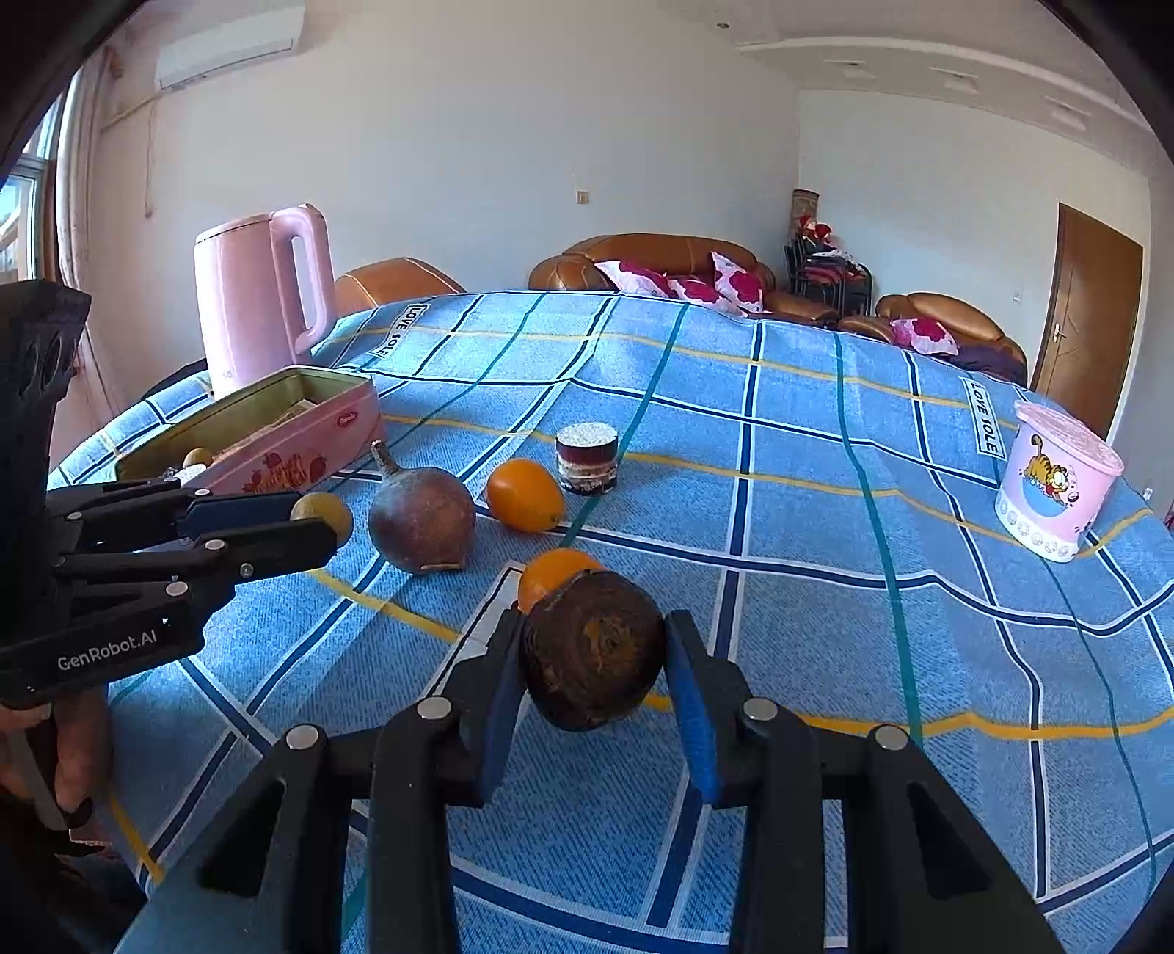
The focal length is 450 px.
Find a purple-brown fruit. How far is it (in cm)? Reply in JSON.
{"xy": [422, 514], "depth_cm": 17.0}
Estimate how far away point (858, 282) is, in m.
3.008
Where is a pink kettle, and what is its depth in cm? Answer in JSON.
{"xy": [254, 329], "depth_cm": 35.6}
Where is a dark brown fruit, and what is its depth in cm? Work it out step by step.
Location: (593, 641)
Endpoints: (531, 695), (655, 604)
Apparent size = √((655 - 531)² + (695 - 604)²) = 154 px
True size ≈ 3.8 cm
Depth = focal length · true size / apparent size = 450 · 3.8 / 154 = 11.1 cm
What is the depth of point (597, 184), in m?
2.347
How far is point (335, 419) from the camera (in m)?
0.255
